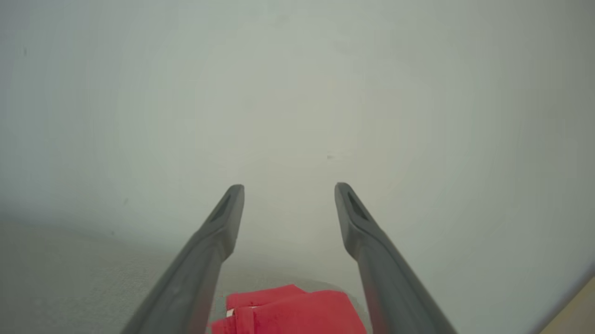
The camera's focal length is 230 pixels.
Prompt: Distance of the point at x=508, y=273 from camera < 10 inches? Answer yes or no.
Response: No.

Prompt: Distance of the point at x=82, y=103 from camera < 11 inches? Answer yes or no.
Response: No.

Prompt: Distance of the point at x=292, y=152 from camera < 10 inches? Answer yes or no.
Response: No.

Prompt: Distance of the point at x=284, y=21 from camera < 40 inches? Answer yes or no.
Response: Yes.

